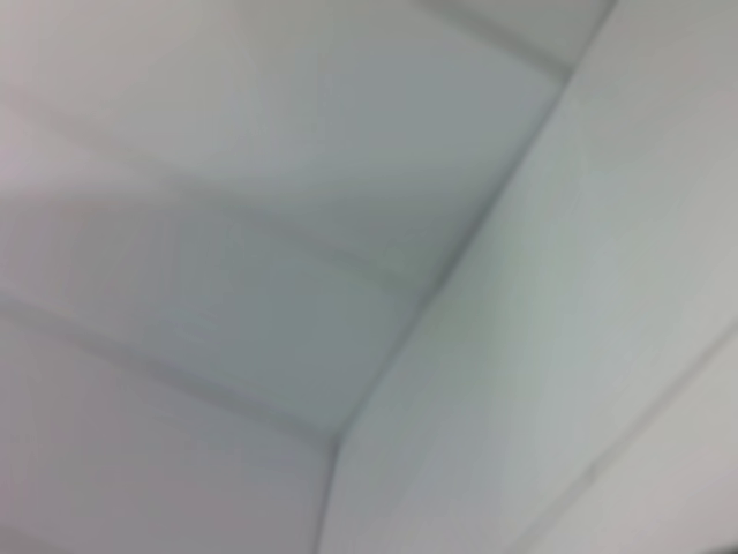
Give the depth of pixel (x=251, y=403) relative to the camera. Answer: Somewhere near 1.236 m.
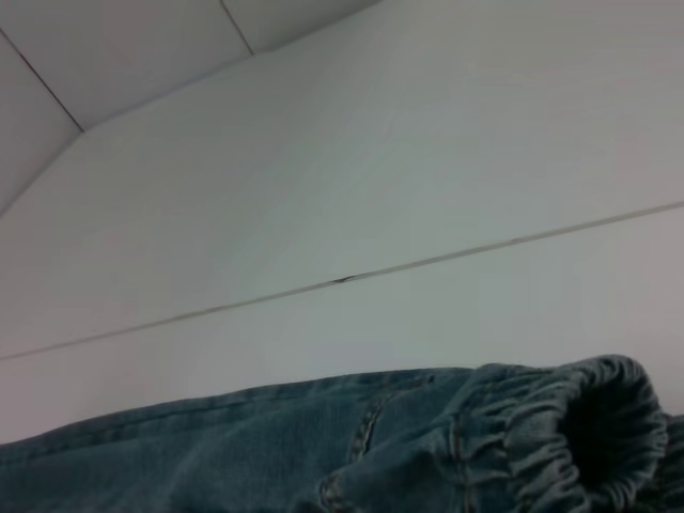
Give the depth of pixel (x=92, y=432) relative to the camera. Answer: Somewhere near 0.422 m.
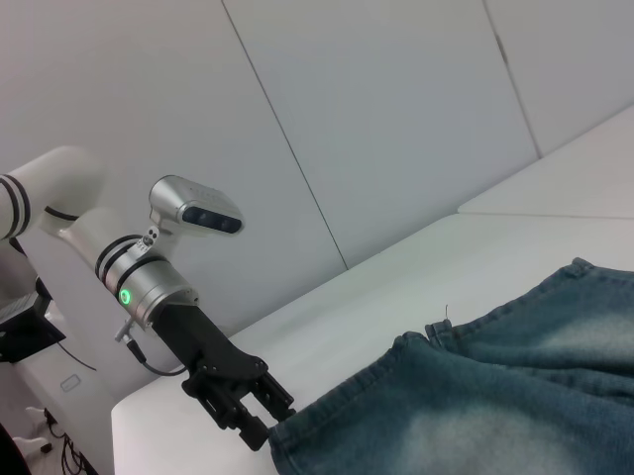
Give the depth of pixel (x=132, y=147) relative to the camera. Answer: Somewhere near 0.847 m.
